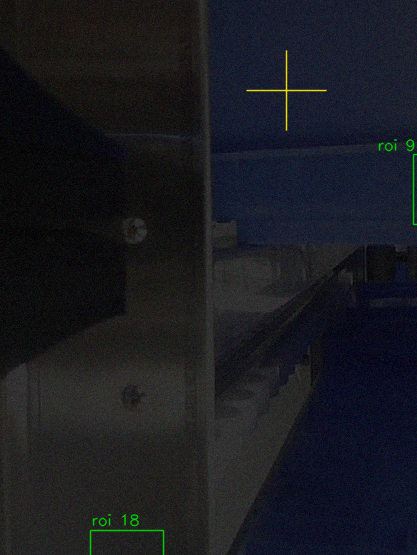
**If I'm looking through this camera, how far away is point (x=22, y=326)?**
8.7 cm.

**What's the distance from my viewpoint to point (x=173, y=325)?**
24.2 cm.

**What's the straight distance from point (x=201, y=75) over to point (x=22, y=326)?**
15.3 cm.

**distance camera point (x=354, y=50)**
23.2 cm.

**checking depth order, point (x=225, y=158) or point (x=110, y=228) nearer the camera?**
Point (x=110, y=228).

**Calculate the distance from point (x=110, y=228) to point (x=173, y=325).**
4.8 cm.

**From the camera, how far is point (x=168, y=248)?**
24.1 cm.

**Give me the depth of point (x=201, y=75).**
21.9 cm.

